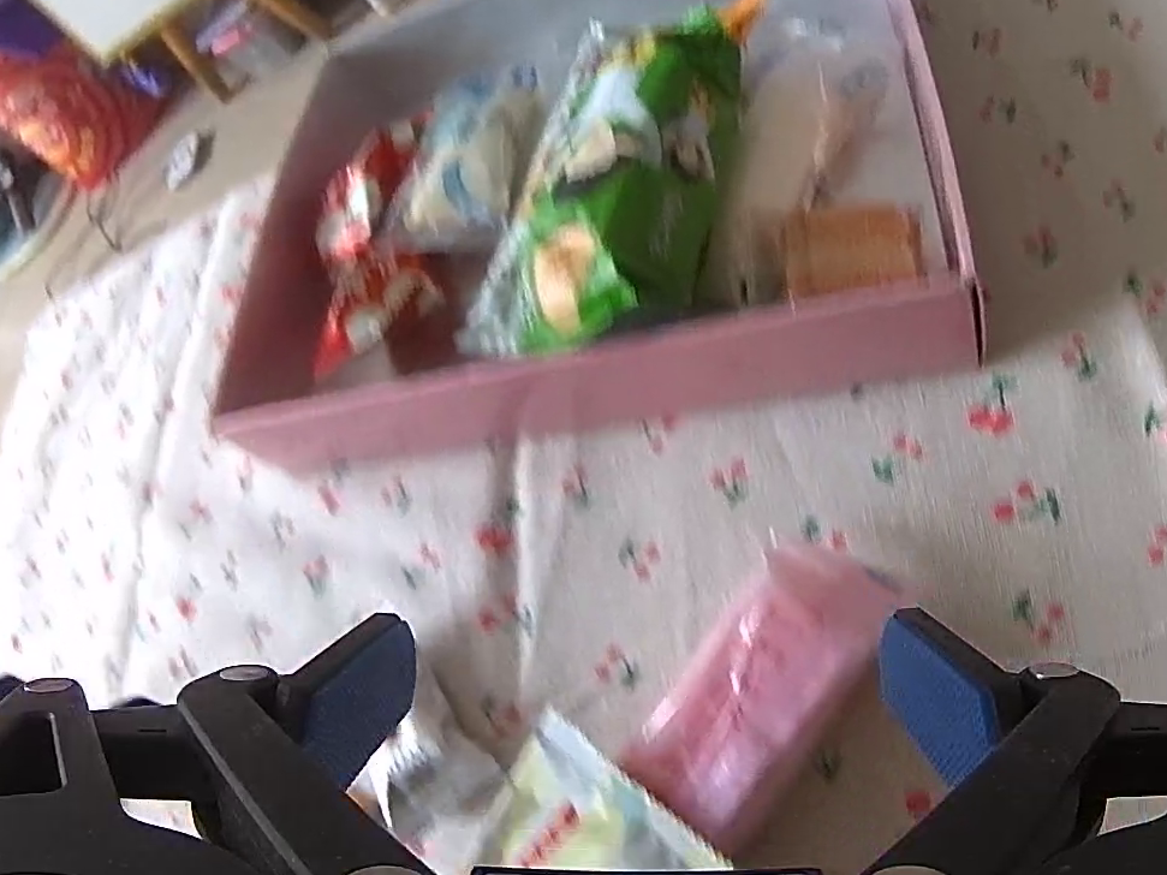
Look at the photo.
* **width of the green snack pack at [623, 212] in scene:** 5.3 cm
